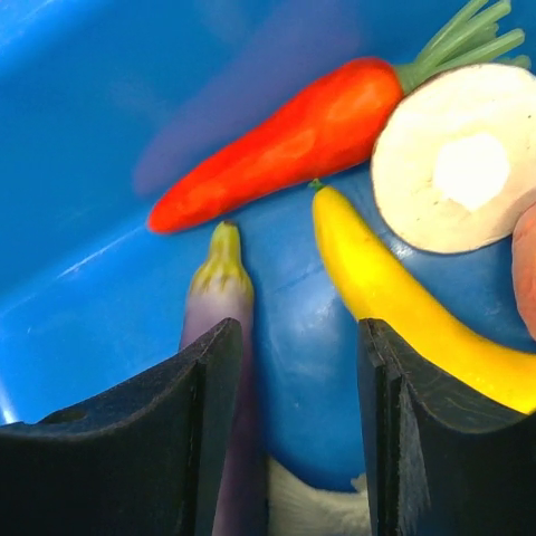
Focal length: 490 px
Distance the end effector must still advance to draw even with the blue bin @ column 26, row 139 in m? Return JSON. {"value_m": 0.064}
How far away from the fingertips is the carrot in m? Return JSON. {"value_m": 0.094}
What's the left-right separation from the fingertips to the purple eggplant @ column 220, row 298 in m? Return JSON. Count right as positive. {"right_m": -0.039}
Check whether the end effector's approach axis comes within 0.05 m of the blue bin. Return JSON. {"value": false}
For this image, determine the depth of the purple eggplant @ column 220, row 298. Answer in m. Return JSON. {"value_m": 0.224}
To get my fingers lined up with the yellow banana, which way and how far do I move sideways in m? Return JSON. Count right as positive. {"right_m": 0.084}
